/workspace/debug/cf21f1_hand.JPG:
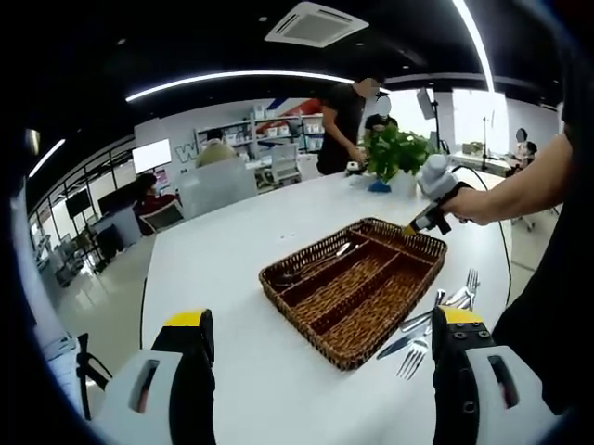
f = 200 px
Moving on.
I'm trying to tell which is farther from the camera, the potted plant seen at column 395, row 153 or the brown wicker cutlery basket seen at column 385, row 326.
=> the potted plant
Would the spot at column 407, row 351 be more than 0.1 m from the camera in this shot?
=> yep
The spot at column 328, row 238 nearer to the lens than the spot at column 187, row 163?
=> yep
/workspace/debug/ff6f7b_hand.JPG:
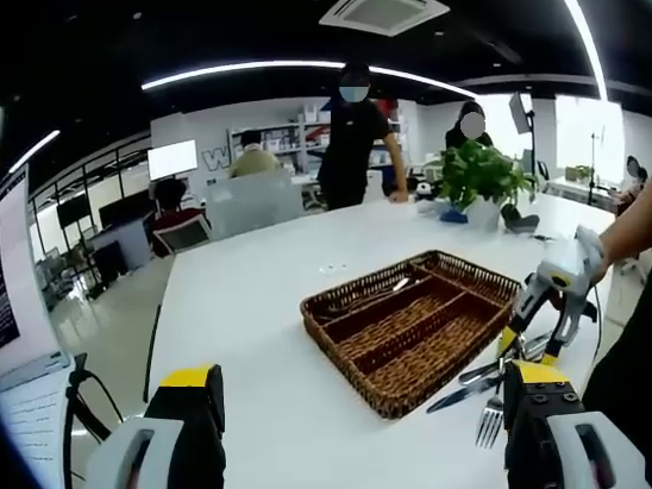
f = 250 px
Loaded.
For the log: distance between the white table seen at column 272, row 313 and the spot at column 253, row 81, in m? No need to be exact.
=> 5.29 m
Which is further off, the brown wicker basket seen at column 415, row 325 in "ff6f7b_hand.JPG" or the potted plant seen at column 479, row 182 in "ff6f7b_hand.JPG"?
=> the potted plant
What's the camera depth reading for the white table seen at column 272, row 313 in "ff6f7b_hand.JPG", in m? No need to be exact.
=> 0.49 m
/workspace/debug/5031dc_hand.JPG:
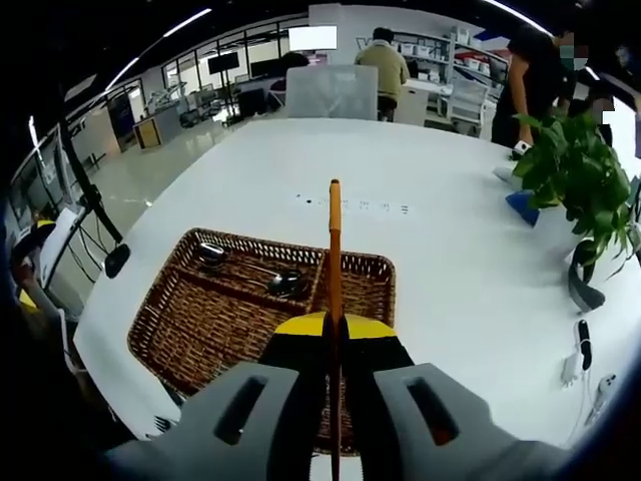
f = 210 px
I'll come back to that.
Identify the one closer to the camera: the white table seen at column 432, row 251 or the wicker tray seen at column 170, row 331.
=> the wicker tray
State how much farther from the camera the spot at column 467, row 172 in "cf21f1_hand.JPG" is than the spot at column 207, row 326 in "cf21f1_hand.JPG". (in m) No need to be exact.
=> 1.20 m
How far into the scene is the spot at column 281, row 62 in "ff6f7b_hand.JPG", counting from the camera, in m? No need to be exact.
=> 3.26 m
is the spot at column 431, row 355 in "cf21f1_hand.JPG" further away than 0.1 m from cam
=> yep
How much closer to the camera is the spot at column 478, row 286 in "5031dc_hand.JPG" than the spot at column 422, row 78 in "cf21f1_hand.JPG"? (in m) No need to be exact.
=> 3.13 m
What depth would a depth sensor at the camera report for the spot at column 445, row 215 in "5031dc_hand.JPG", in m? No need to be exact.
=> 0.41 m
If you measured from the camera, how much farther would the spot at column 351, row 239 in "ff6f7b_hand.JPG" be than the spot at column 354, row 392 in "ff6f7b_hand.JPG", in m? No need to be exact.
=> 0.55 m
